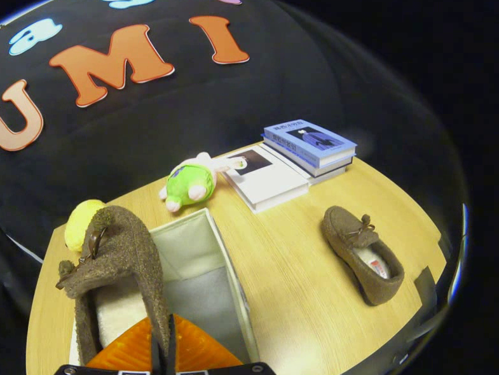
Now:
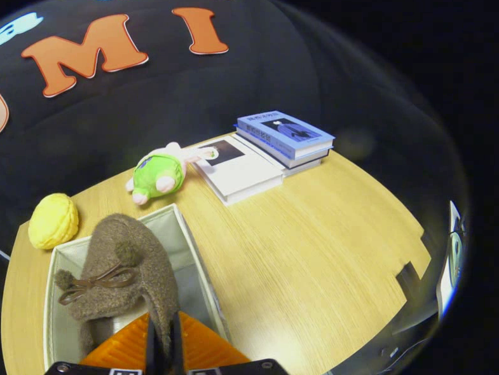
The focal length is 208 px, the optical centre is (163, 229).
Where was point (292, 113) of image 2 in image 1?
[315, 121]
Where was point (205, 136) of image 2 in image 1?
[234, 146]
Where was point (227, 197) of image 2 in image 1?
[256, 205]
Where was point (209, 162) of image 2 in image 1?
[238, 172]
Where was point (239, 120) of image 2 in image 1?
[266, 130]
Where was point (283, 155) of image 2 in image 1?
[309, 164]
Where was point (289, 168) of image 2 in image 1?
[314, 176]
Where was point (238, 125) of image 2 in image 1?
[264, 135]
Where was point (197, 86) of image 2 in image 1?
[224, 97]
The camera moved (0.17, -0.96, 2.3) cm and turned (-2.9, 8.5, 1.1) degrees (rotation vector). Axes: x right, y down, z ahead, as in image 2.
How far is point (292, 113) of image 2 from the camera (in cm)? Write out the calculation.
In image 1: (315, 121)
Lens distortion: too large to triangulate
Depth by eye ~ 66.2 cm
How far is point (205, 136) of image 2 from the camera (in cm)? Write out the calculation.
In image 1: (234, 146)
Lens distortion: too large to triangulate
Depth by eye ~ 71.5 cm
